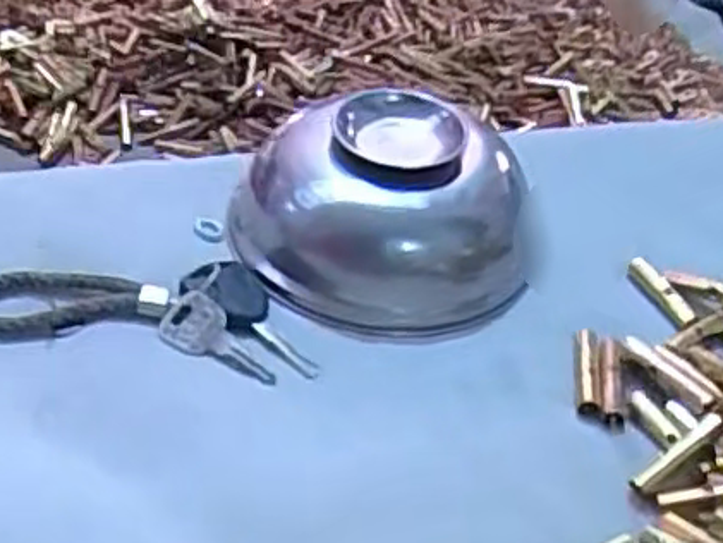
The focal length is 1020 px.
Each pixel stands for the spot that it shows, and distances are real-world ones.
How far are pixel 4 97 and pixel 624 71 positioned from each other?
0.60 meters

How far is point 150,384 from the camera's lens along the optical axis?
0.39 meters

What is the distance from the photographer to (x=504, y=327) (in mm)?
437

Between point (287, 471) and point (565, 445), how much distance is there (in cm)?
11.1

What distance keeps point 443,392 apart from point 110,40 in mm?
631

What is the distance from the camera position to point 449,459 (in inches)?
15.05

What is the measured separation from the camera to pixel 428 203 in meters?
0.43

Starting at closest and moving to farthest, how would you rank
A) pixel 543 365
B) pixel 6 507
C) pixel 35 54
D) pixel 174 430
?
1. pixel 6 507
2. pixel 174 430
3. pixel 543 365
4. pixel 35 54

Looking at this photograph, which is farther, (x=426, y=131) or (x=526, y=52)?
(x=526, y=52)

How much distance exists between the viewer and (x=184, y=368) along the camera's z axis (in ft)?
1.30

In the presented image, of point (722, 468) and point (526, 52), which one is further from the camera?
point (526, 52)

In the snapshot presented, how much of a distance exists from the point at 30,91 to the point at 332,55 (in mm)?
265

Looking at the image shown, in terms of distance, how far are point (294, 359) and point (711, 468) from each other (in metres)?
0.17

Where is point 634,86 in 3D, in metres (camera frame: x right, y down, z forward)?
(0.277, -0.187, 1.028)

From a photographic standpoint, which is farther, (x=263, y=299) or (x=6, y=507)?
(x=263, y=299)

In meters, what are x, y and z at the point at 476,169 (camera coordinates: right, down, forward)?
(0.052, -0.046, 0.461)

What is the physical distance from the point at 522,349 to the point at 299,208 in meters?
0.12

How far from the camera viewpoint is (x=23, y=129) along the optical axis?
859mm

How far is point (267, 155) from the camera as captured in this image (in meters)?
0.49

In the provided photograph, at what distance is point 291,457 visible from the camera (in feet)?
1.21

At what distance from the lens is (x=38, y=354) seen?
397mm

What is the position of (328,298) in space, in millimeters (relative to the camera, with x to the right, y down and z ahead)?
(-14, 11, 431)

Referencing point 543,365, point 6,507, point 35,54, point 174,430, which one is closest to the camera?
point 6,507
